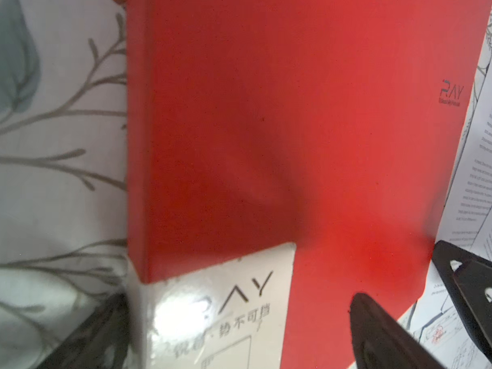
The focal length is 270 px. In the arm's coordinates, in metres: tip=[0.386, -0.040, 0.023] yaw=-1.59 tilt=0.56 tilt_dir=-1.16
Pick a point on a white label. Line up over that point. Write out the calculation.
White label: pixel (221, 313)
Going straight down, the gripper lands at: (237, 308)
Gap right in the picture ≈ -0.006 m
Gap up in the picture ≈ 0.001 m
Picture right, in the arm's axes = (cos(yaw), sin(yaw)) = (cos(-1.59), sin(-1.59)) = (-0.019, -1.000)
Picture up, in the arm's axes = (-sin(yaw), cos(yaw)) = (1.000, -0.019)
Move = gap right * picture right + gap up * picture up = -0.006 * (-0.019, -1.000) + 0.001 * (1.000, -0.019) = (0.001, 0.006) m
New position = tip + move = (0.386, -0.040) + (0.001, 0.006) = (0.387, -0.034) m
Length of the move = sqrt(0.001^2 + 0.006^2) = 0.006 m
Lined up before moving (within 0.02 m)? 0.006 < 0.02, so yes
